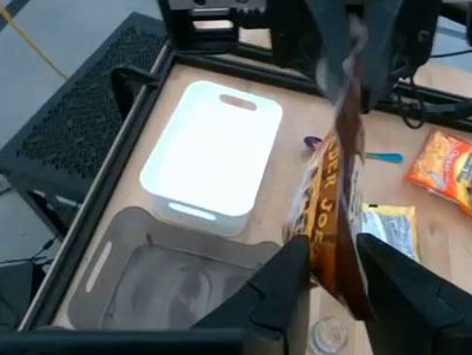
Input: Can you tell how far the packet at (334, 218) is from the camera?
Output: Looks like 10 centimetres.
